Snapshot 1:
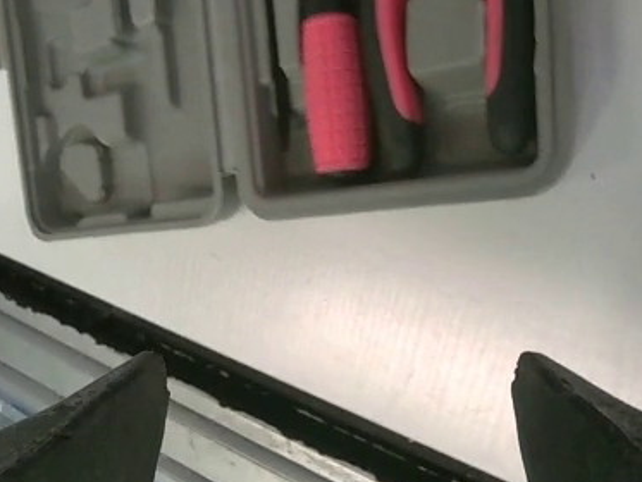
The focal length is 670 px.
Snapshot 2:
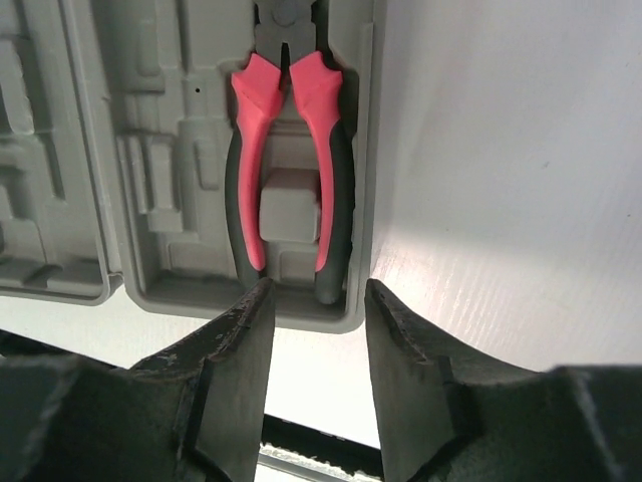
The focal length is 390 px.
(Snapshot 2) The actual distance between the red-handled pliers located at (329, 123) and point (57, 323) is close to 21.6 cm.
